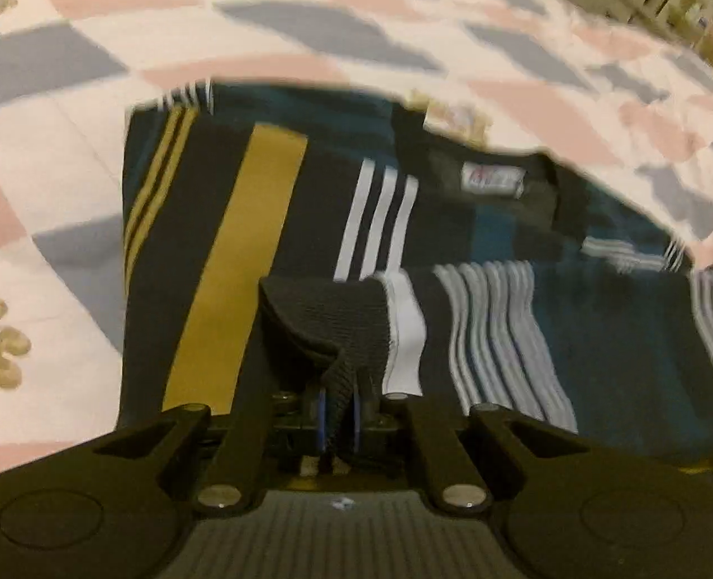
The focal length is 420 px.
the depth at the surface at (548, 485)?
61 mm
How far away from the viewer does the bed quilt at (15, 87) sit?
204 mm
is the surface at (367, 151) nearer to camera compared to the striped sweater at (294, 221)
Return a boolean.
false
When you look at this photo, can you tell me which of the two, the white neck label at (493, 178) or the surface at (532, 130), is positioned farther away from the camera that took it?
the surface at (532, 130)
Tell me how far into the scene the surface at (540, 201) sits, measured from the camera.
290 mm
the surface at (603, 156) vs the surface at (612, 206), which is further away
the surface at (603, 156)
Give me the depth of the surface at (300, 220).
200 mm
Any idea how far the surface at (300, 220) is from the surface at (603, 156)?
357 mm
